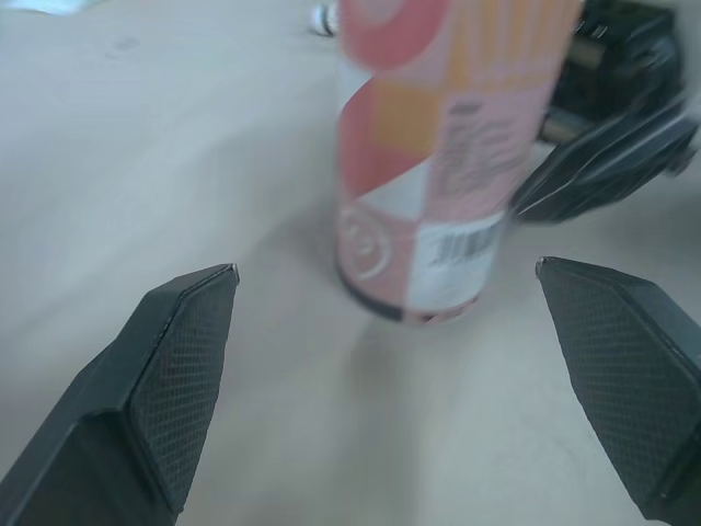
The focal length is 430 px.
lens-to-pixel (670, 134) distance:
5.6 inches
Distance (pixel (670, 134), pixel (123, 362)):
6.8 inches
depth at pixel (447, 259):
5.8 inches
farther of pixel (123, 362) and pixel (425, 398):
Pixel (425, 398)
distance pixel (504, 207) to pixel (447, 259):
1.0 inches
